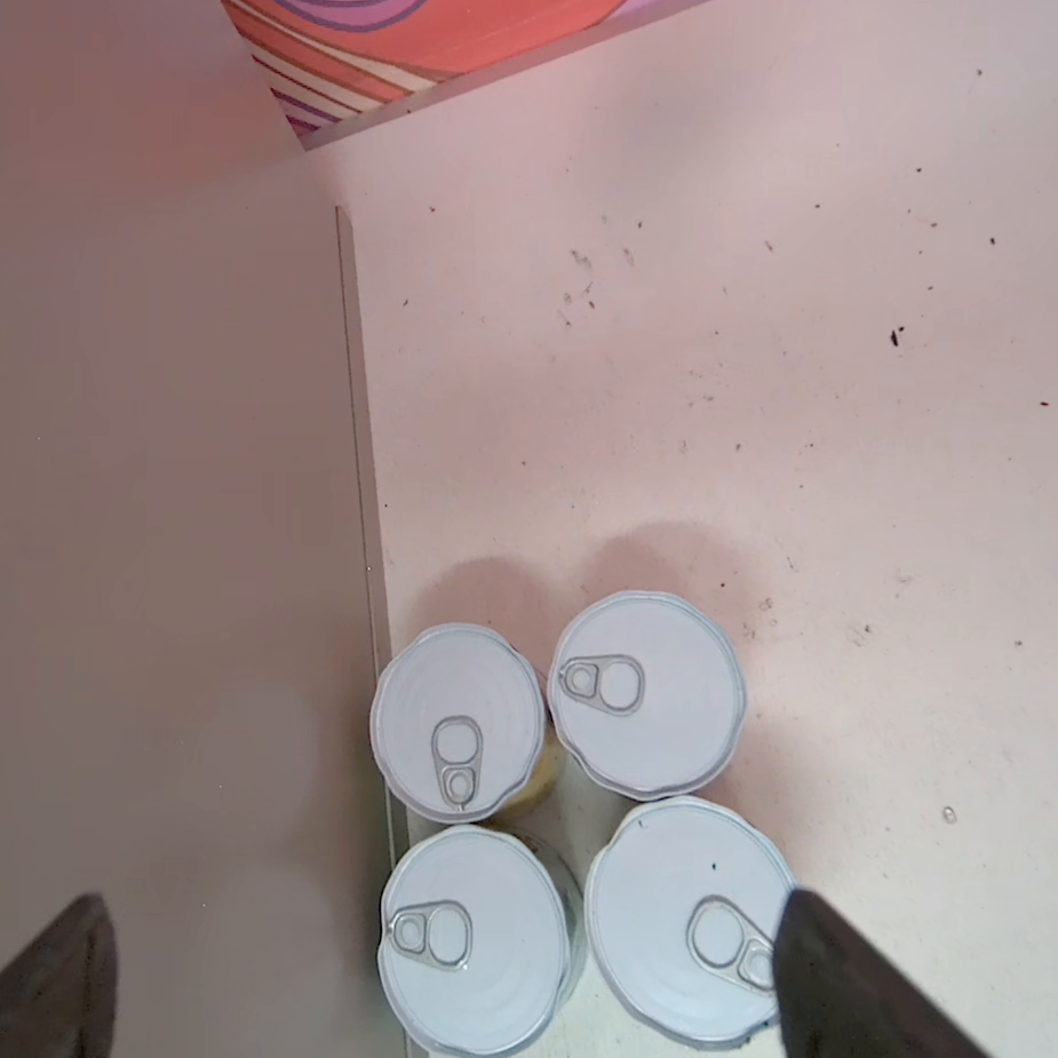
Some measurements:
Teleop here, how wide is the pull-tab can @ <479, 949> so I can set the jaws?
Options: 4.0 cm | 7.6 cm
7.6 cm

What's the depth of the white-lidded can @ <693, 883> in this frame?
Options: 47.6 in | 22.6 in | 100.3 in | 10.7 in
10.7 in

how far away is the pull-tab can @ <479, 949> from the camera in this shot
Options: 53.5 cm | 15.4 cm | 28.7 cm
28.7 cm

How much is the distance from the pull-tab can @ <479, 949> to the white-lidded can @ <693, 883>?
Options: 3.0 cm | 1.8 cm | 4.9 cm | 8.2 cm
8.2 cm

